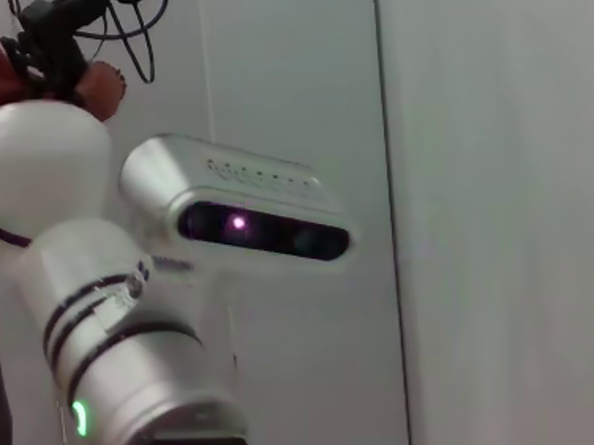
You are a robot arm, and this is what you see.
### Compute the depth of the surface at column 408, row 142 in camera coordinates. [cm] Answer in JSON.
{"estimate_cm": 209}

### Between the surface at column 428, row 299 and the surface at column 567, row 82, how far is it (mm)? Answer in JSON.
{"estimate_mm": 810}

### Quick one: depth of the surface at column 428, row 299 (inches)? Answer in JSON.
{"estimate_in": 80}

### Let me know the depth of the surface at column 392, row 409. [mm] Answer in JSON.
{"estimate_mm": 2308}

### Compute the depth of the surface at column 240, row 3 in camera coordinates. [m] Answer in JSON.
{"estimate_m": 2.25}

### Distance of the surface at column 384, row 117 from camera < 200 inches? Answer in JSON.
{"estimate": true}

